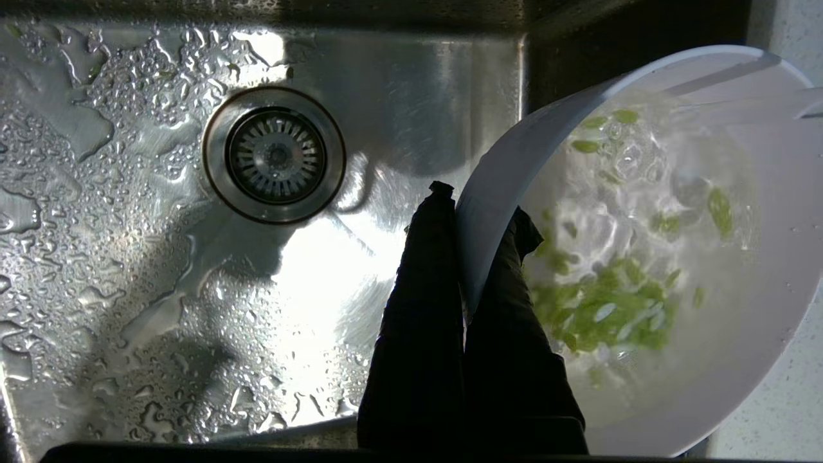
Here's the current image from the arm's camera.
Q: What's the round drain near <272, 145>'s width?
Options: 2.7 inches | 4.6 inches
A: 4.6 inches
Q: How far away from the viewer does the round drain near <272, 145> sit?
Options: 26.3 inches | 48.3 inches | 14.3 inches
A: 14.3 inches
